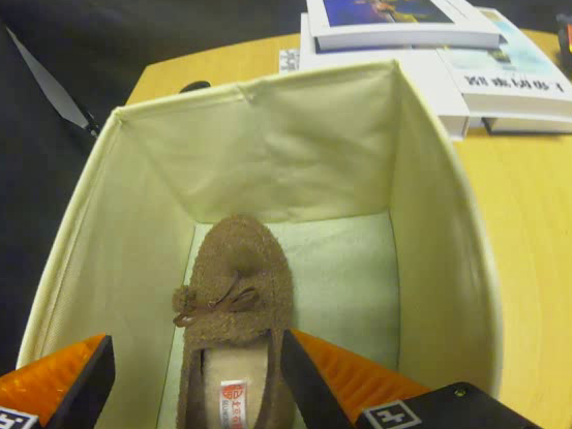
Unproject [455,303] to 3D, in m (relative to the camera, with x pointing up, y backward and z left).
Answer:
(-0.044, -0.135, -0.079)

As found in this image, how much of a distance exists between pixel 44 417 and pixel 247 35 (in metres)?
0.732

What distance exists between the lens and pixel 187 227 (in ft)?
1.010

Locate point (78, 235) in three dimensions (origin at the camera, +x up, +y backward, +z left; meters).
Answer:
(-0.014, -0.160, 0.112)

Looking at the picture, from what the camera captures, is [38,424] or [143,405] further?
[143,405]

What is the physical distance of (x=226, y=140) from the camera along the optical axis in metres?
0.228

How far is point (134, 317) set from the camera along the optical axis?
21.0 centimetres

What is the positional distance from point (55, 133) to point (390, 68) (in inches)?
31.42

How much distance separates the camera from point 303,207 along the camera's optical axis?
11.71 inches

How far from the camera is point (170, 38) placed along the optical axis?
60.4 centimetres

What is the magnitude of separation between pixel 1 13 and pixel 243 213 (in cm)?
82.8

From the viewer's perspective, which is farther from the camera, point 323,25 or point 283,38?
point 283,38

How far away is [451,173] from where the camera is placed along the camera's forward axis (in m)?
0.133

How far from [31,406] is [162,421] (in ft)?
0.708

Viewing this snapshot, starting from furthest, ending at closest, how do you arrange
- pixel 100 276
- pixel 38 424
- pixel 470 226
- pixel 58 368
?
1. pixel 100 276
2. pixel 470 226
3. pixel 58 368
4. pixel 38 424

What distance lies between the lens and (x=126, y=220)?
0.208 m

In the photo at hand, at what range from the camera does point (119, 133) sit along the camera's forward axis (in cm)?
20.3

